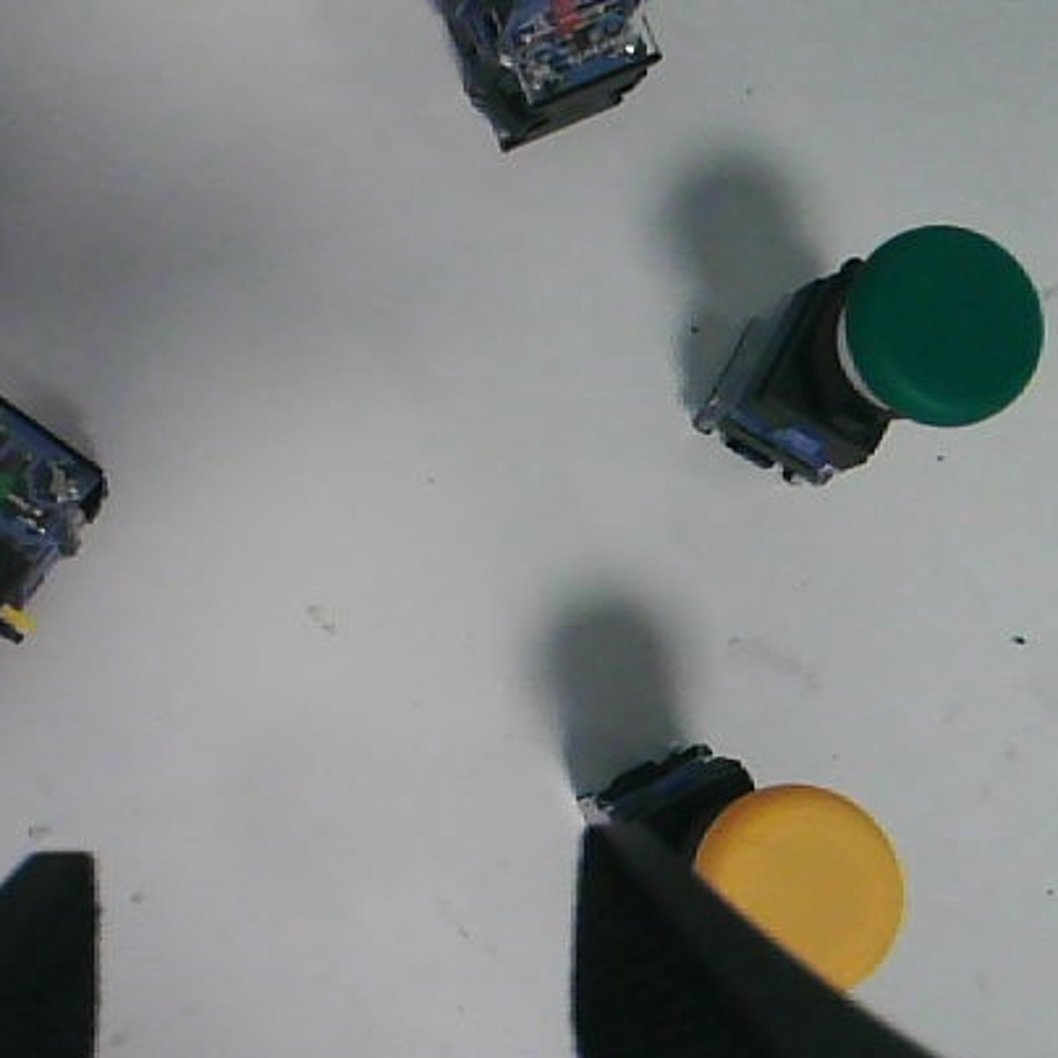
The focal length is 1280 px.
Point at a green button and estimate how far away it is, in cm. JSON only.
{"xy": [944, 333], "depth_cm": 24.2}
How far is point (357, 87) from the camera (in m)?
0.310
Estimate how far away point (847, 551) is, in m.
0.316
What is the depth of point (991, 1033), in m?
0.314
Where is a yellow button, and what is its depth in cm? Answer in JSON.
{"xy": [794, 852], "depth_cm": 23.3}
